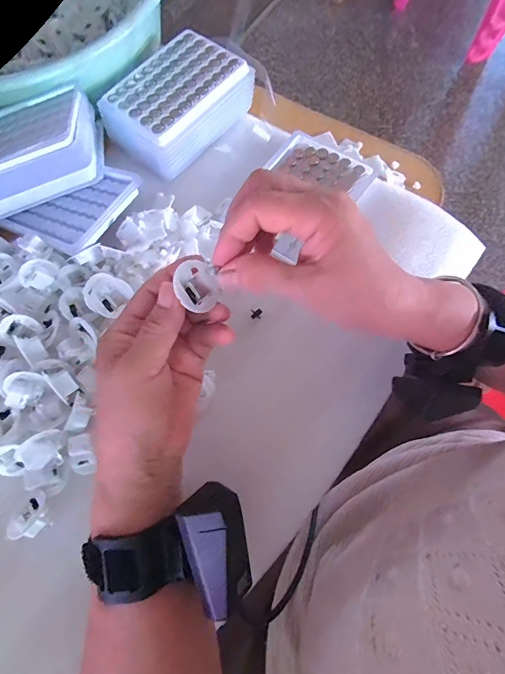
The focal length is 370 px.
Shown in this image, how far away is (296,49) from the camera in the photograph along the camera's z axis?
1.419 m

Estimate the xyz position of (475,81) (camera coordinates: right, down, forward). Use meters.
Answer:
(0.782, -0.894, 1.311)

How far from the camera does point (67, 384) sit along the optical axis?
295mm

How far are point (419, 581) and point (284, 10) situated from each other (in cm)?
192.1

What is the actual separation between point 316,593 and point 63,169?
40.1 centimetres

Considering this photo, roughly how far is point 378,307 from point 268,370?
11.9 cm

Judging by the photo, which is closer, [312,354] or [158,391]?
[158,391]

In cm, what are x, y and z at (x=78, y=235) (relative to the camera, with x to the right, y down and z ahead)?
(-15.3, -8.9, 32.9)

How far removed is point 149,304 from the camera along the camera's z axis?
244mm

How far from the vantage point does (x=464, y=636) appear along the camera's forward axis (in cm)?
16.6

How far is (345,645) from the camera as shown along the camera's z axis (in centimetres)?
19.2

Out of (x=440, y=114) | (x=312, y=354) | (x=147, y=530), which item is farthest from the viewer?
(x=440, y=114)

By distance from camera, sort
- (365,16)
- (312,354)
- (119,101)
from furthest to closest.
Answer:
(365,16) → (119,101) → (312,354)

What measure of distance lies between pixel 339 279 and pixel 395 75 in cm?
158.1

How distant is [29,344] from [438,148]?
1.387 meters

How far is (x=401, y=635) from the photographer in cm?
17.8

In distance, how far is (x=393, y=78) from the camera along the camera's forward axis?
137.2 cm

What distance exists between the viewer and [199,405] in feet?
0.976

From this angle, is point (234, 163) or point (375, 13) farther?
point (375, 13)

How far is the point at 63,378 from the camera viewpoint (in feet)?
0.971

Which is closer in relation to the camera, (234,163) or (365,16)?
(234,163)

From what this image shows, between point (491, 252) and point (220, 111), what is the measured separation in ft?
3.285

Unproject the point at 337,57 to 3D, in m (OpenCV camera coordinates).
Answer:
(0.322, -1.058, 1.417)
